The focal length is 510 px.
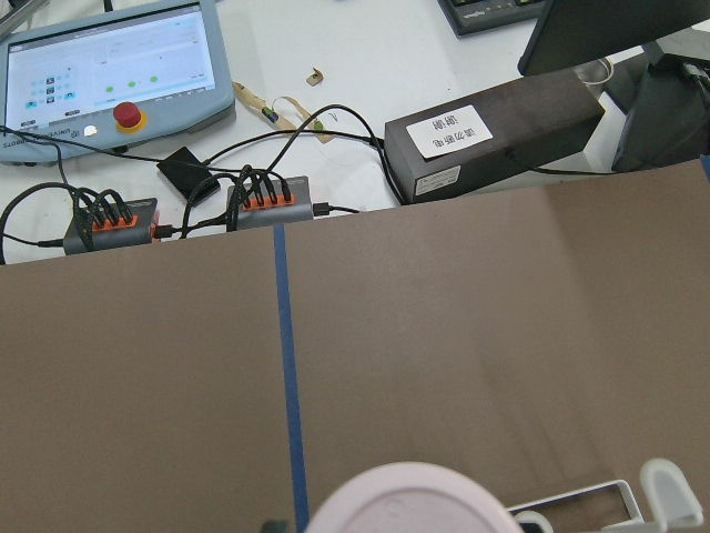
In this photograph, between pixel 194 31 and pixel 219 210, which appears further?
pixel 194 31

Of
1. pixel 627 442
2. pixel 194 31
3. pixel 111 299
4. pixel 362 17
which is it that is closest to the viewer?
pixel 627 442

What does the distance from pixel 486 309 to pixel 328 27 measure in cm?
49.1

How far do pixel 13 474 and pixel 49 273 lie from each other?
166 mm

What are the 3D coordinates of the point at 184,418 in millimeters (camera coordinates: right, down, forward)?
(-132, 118, 396)

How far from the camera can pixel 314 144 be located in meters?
0.629

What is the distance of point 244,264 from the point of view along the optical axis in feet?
1.474

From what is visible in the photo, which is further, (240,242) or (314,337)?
(240,242)

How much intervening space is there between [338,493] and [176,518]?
0.236 meters

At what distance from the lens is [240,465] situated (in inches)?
14.95

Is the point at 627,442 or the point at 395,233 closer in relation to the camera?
the point at 627,442

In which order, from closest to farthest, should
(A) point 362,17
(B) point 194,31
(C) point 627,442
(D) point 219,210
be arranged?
(C) point 627,442 → (D) point 219,210 → (B) point 194,31 → (A) point 362,17

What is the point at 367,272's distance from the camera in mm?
442

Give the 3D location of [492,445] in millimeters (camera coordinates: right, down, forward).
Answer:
(101, 134, 380)

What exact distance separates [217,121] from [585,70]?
444 mm

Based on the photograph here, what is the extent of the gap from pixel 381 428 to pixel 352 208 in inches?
10.83

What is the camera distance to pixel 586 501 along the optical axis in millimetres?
363

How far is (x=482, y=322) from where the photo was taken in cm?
42.1

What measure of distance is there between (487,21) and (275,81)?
297 millimetres

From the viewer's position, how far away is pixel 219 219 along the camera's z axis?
551mm

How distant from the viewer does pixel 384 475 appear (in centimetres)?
18.6

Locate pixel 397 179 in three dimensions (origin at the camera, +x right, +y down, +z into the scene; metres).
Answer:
(0.047, -0.097, 0.580)

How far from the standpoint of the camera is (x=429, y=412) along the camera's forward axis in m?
0.392
